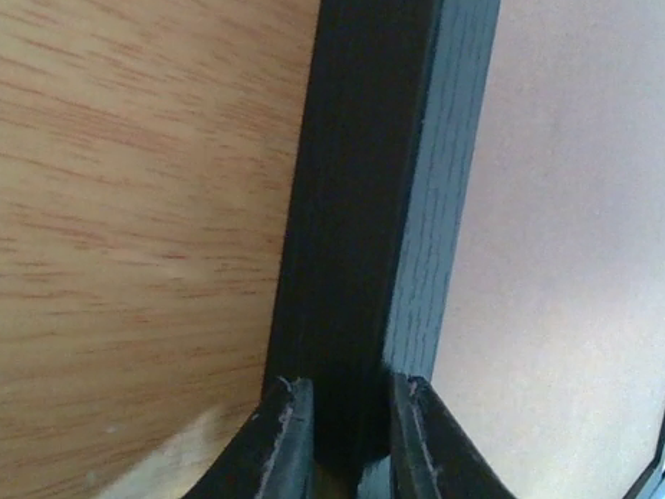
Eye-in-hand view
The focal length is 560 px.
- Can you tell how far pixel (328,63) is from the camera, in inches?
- The range from the camera to pixel (328,63) is 3.7 inches.
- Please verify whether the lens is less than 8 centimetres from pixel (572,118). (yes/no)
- No
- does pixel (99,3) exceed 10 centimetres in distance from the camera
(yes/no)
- No
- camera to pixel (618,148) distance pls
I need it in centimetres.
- The distance between the lens and pixel (618,148) is 18.9 centimetres.
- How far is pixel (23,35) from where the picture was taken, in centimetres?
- Pixel (23,35) lies at roughly 6.4 centimetres from the camera.
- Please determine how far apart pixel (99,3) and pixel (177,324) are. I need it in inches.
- The estimated distance from pixel (177,324) to pixel (99,3) is 1.9 inches.
